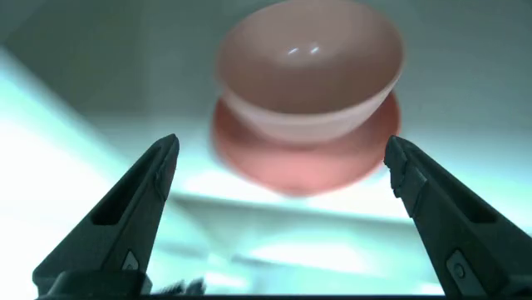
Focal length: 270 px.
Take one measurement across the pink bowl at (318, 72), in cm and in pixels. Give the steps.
Actual span ≈ 13.0 cm
Edge pixels: (217, 72), (400, 72)
Span in the image = 400 − 217 = 183 px
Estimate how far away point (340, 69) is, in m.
0.24
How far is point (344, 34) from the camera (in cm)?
22.6
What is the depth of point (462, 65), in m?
0.26
